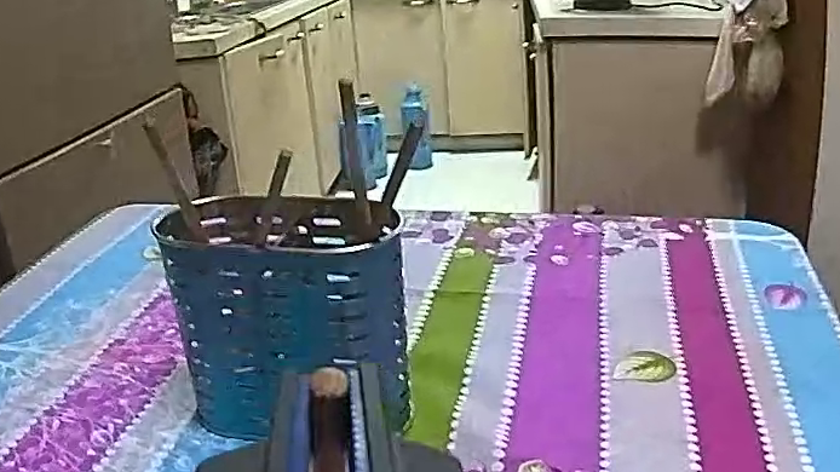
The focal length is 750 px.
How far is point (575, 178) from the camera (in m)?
1.78
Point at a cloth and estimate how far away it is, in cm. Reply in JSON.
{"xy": [651, 389], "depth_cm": 46.8}
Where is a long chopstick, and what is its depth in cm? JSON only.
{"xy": [194, 225], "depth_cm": 44.7}
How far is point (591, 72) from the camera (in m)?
1.66
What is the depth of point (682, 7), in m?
1.72
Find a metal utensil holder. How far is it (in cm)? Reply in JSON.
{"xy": [315, 295], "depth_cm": 41.8}
